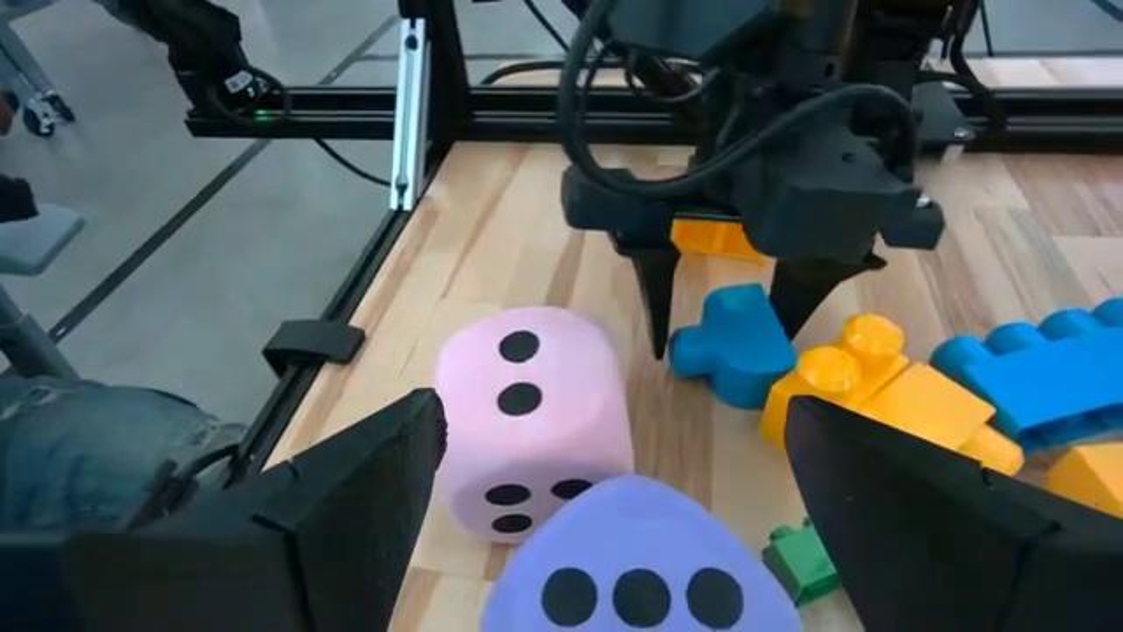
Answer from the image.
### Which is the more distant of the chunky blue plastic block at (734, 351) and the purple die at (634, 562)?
chunky blue plastic block

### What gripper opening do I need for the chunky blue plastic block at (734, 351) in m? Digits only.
0.051

